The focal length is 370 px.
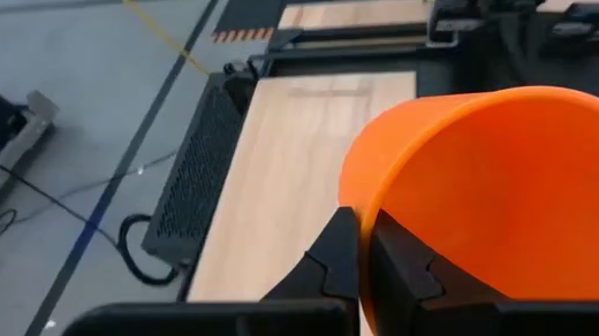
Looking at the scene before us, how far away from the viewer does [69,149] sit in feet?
6.749

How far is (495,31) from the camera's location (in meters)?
0.402

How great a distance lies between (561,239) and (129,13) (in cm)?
313.2

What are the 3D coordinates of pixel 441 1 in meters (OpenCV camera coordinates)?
(0.157, -0.183, 0.395)

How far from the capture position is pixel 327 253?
7.6 cm

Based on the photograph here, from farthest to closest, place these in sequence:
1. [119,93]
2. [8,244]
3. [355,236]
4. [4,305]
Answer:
[119,93], [8,244], [4,305], [355,236]

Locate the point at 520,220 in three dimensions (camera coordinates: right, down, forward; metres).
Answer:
(0.082, 0.020, 0.133)

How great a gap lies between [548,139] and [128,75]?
2.517 m

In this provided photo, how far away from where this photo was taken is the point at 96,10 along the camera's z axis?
286.5 centimetres

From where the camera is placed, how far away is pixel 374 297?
0.285 feet

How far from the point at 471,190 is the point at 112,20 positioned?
10.265ft

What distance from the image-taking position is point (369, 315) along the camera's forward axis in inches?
3.71

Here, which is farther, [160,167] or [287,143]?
[160,167]

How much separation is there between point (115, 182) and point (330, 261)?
77.36 inches

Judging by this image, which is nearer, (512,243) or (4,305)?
(512,243)

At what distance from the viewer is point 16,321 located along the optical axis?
5.044ft

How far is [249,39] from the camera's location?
7.302 ft

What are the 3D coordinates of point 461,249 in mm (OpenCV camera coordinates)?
(66, 33, 148)

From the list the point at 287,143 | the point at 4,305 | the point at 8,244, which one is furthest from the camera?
the point at 8,244

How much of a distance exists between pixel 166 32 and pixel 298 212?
2464mm

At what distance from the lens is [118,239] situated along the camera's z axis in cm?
126.8

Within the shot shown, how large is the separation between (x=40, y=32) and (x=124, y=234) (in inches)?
95.11

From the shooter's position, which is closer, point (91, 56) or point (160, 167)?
point (160, 167)
